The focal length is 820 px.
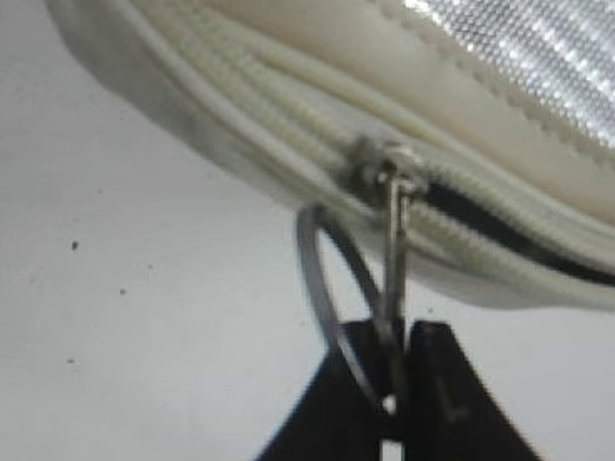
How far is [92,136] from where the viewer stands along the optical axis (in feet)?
0.767

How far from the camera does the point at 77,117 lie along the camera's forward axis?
232 millimetres

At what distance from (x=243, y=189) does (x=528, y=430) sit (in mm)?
131

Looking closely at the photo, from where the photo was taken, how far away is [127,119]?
235 millimetres

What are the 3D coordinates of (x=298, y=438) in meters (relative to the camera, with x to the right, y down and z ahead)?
(-0.001, 0.022, 0.089)

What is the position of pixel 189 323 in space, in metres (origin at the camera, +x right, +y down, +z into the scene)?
(-0.034, 0.027, 0.248)

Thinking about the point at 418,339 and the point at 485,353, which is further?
the point at 485,353

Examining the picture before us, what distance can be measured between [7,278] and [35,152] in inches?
1.36

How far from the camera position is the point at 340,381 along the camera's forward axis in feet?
0.329

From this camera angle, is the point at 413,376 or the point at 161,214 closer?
the point at 413,376

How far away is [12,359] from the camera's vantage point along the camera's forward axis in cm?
23.6

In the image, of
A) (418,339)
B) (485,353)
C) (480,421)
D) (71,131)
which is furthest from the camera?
(485,353)

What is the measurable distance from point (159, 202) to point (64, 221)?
2.6cm

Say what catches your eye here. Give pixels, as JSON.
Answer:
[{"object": "zipper", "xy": [400, 206]}]

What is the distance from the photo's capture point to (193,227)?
0.802 ft

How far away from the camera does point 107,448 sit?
246mm

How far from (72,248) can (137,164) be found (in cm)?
2.9

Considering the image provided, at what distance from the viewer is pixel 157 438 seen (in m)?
0.250
